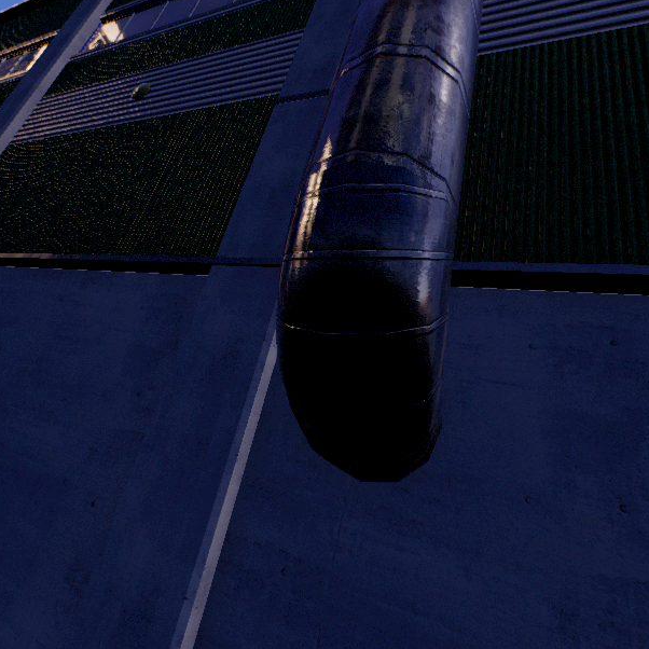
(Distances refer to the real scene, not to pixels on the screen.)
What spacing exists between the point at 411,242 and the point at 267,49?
19.0ft

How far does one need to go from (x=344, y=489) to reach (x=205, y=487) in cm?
109

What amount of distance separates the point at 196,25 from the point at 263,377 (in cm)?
773

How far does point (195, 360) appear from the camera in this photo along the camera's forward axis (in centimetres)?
323

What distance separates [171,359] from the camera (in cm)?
361

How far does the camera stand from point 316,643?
2.27 meters

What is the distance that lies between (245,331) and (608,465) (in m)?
2.82

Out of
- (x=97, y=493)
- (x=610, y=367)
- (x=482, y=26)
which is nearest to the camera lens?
(x=610, y=367)

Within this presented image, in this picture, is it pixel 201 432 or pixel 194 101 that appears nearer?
pixel 201 432

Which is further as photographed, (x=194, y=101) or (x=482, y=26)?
(x=194, y=101)

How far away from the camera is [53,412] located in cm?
386

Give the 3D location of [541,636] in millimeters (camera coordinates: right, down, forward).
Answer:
(1217, 1750, 1950)

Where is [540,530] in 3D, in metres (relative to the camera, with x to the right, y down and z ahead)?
(1.33, 1.27, 2.13)

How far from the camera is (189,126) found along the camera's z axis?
537 centimetres

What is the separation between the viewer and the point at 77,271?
4.79 meters

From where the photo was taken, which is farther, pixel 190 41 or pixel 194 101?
pixel 190 41

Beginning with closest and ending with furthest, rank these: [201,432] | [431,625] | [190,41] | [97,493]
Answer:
[431,625]
[201,432]
[97,493]
[190,41]

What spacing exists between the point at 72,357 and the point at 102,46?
27.1 ft

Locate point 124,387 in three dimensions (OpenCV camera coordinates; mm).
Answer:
(-2129, 670, 3667)

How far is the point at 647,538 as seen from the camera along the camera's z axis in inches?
77.5

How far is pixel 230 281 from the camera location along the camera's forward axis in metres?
3.49

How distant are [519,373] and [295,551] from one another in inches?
81.6

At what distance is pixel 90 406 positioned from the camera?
12.2ft
